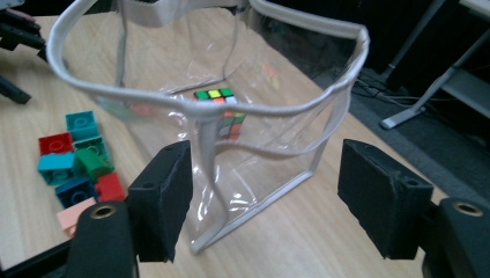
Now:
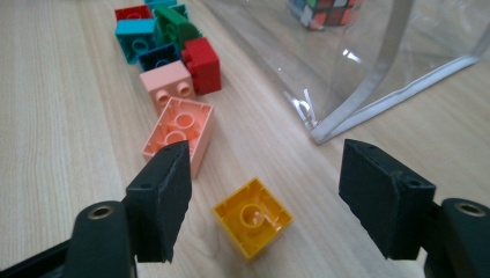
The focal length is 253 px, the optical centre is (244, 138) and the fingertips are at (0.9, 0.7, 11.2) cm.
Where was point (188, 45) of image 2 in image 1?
[101, 181]
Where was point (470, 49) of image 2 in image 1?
[308, 167]
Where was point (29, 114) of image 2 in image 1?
out of view
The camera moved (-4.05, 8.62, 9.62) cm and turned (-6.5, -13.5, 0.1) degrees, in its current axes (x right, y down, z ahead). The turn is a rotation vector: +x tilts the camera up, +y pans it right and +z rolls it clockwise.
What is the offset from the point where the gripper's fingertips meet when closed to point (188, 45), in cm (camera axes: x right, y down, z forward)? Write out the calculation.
In image 1: (101, 181)
Lens distortion: small
With the camera's turn undone = (101, 181) rotated by (6.5, 13.5, -0.1) degrees = (173, 149)
Parallax in y = 149 - 45 = 104 px
Pixels from centre = 149 - 138 = 11 px
Depth = (focal length * move down - pixels from centre * move ahead) / parallax = (253 * 8.62 - 11 * 9.62) / 104 = (2180.86 - 105.82) / 104 = 2075.04 / 104 = 20.0 cm
Right of the camera = (x - centre x) * depth / focal length = (188 - 244) * 20.0 / 253 = -4.4 cm
Down from the camera = (y - centre y) * depth / focal length = (45 - 138) * 20.0 / 253 = -7.4 cm
Offset = (right, down, depth) - fingertips = (-4.4, -7.4, 20.0) - (0.9, 0.7, 11.2) = (-5.3, -8.1, 8.8) cm
Between the fingers? no
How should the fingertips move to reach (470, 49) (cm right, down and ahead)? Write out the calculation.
In image 1: (308, 167)
Lens distortion: small
With the camera's turn undone = (308, 167) rotated by (6.5, 13.5, -0.1) degrees = (376, 139)
Parallax in x = 376 - 470 = -94 px
Pixels from centre = 376 - 244 = 132 px
Depth = (focal length * move right - pixels from centre * move ahead) / parallax = (253 * (-4.05) - 132 * 9.62) / (-94) = (-1024.65 - 1269.84) / (-94) = -2294.49 / (-94) = 24.4 cm
Right of the camera ~ 22.0 cm
Down from the camera ~ -8.7 cm
Offset = (right, down, depth) - fingertips = (22.0, -8.7, 24.4) - (0.9, 0.7, 11.2) = (21.1, -9.4, 13.2) cm
Between the fingers? no
